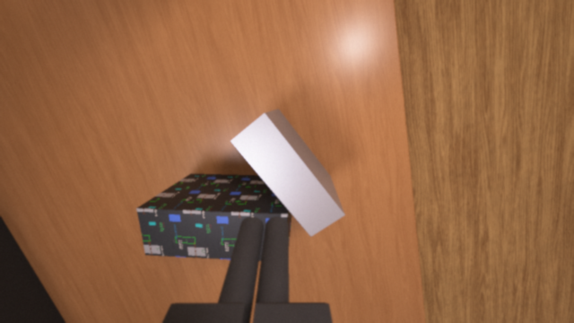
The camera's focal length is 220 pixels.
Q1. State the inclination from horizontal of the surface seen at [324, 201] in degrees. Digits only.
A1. 0

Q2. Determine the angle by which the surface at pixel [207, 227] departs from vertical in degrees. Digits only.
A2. 90

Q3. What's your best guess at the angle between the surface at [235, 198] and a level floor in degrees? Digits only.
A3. 90

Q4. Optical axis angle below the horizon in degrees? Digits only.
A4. 74

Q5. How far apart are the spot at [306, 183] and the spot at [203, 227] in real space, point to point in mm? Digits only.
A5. 145

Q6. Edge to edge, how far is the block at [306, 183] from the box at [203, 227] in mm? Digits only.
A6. 4

